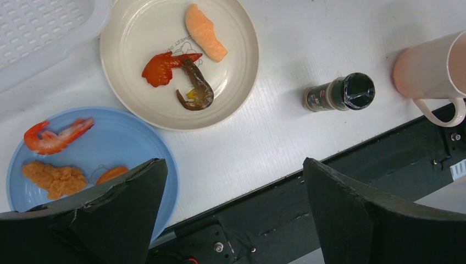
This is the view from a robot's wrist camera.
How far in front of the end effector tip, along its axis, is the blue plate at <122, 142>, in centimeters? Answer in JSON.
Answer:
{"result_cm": 11.2}
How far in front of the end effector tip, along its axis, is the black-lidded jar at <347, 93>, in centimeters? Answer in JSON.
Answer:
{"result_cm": 11.7}
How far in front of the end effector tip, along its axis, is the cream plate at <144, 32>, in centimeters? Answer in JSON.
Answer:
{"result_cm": 21.8}
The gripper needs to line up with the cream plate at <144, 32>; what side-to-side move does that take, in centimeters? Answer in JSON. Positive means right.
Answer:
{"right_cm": -11.9}
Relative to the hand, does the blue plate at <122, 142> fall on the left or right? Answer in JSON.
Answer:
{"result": "left"}
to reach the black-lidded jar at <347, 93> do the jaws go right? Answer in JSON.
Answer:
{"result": true}
